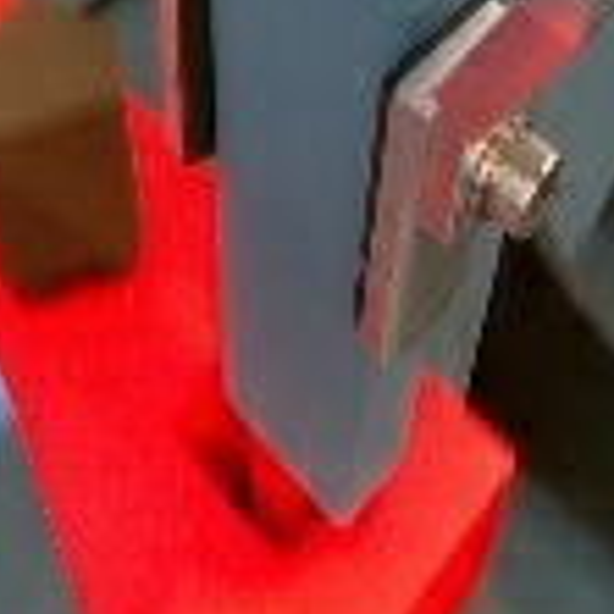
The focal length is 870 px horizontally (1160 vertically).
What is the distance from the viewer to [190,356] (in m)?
0.23

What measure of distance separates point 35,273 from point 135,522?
58 millimetres

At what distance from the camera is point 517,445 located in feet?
0.88

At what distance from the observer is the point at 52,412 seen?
219 mm

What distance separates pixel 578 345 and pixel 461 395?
0.06 metres

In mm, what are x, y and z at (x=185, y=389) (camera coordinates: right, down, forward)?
(-32, 16, 224)

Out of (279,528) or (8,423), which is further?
(279,528)

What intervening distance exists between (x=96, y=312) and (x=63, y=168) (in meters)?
0.04

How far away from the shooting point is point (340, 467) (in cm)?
17.6

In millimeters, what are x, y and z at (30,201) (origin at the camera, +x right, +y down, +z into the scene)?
(-68, -19, 210)

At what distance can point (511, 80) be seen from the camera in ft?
0.36

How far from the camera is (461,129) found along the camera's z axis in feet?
0.36

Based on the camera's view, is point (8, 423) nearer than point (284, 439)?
Yes

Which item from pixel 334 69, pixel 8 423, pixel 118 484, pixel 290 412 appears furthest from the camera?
pixel 118 484

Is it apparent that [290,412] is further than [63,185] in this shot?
No

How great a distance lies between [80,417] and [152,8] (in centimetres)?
20.1

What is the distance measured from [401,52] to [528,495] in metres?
0.18

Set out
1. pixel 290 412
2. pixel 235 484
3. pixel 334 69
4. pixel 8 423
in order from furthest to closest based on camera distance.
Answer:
pixel 235 484 > pixel 290 412 > pixel 334 69 > pixel 8 423

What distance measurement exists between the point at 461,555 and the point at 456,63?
0.423 feet

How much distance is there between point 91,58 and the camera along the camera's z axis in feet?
0.69

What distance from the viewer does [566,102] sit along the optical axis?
1.169 ft

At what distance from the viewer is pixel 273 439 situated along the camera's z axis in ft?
0.63

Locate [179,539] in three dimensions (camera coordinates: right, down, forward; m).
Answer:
(-0.030, 0.042, 0.203)
